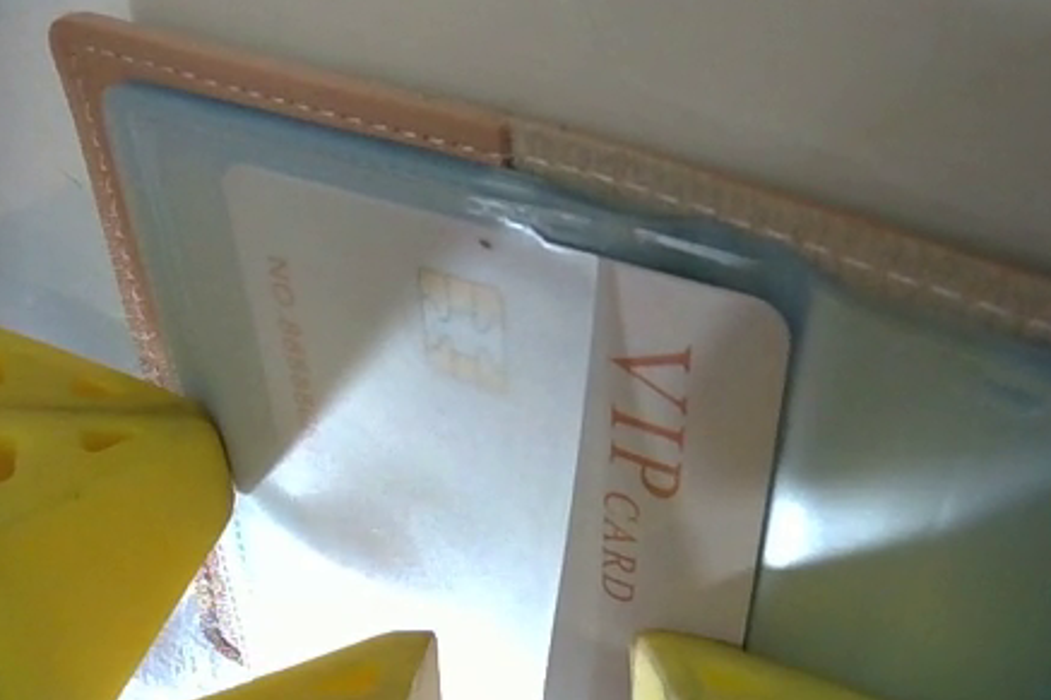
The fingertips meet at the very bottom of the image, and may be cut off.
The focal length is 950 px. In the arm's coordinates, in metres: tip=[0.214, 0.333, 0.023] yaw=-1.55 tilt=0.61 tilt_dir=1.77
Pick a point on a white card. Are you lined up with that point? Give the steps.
White card: pixel (484, 390)
Where the gripper would land if lowered straight down: (580, 631)
Offset right in the picture ≈ -0.011 m
Offset up in the picture ≈ 0.026 m
Picture right, in the arm's axes = (cos(yaw), sin(yaw)) = (cos(-1.55), sin(-1.55)) = (0.021, -1.000)
Picture up, in the arm's axes = (-sin(yaw), cos(yaw)) = (1.000, 0.021)
Move = offset right × picture right + offset up × picture up = -0.011 × (0.021, -1.000) + 0.026 × (1.000, 0.021) = (0.026, 0.012) m
Goal = tip + move = (0.214, 0.333) + (0.026, 0.012) = (0.240, 0.345) m
Length of the move = √(0.026² + 0.012²) = 0.029 m
Lined up (within 0.02 m)? 0.029 ≥ 0.02, so no
